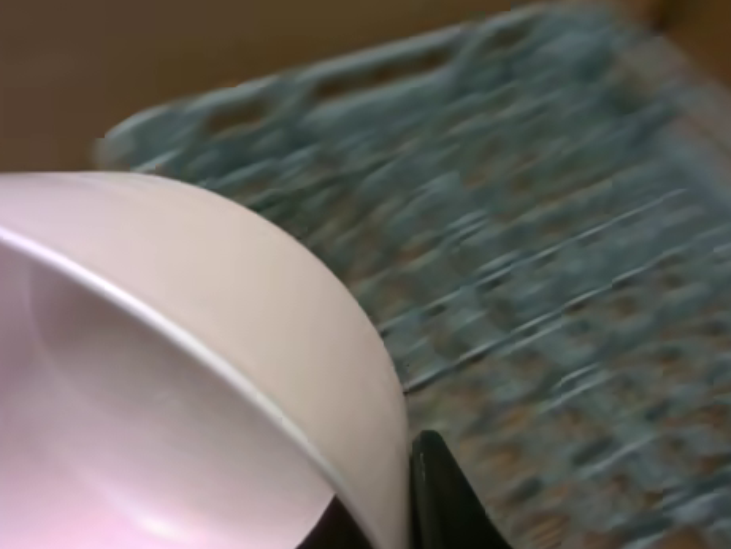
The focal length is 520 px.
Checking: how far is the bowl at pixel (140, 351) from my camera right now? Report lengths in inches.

The depth of the bowl at pixel (140, 351) is 5.9 inches.

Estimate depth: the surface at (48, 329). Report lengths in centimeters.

The distance between the lens and the surface at (48, 329) is 14.8 centimeters.

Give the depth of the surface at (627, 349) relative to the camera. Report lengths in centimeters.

The camera sees the surface at (627, 349) at a depth of 37.6 centimeters.

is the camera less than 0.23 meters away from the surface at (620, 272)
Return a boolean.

false

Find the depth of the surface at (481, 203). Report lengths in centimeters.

Seen from the camera, the surface at (481, 203) lies at a depth of 44.7 centimeters.

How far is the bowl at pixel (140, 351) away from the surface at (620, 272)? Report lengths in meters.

The distance separating the bowl at pixel (140, 351) and the surface at (620, 272) is roughly 0.374 meters.

